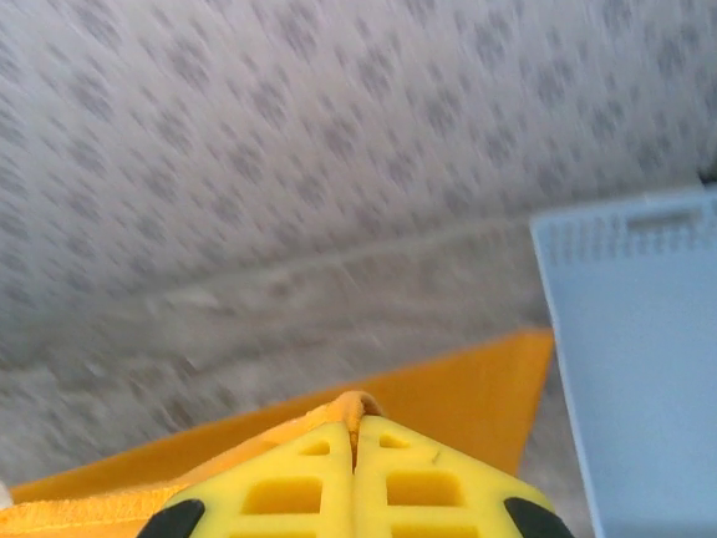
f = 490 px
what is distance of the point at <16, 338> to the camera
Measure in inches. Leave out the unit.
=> 29.4
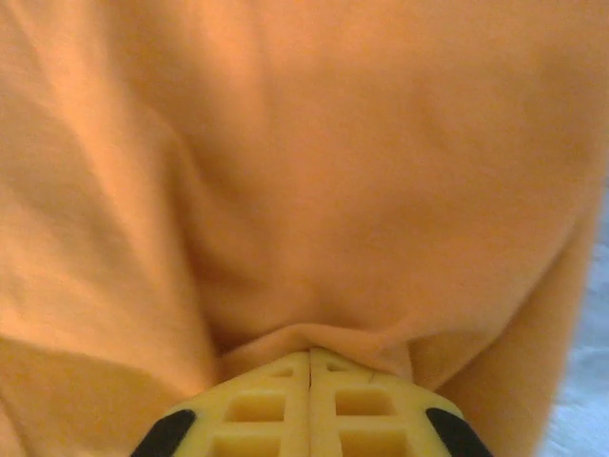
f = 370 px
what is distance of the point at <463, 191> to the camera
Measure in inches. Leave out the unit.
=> 3.6
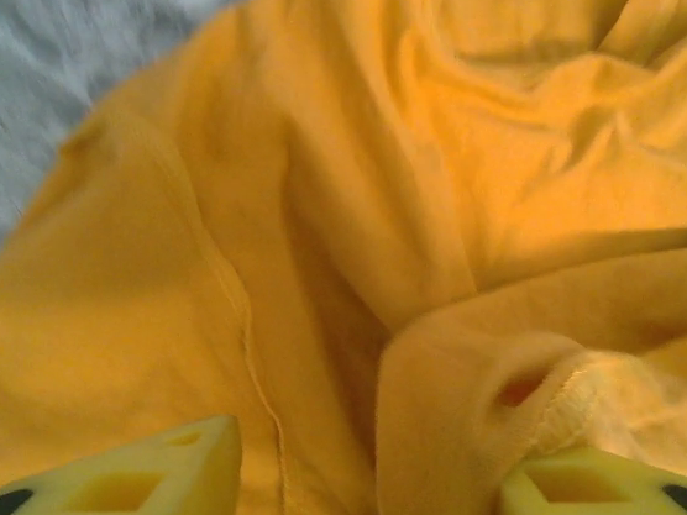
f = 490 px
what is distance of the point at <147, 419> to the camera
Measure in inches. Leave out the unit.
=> 6.3
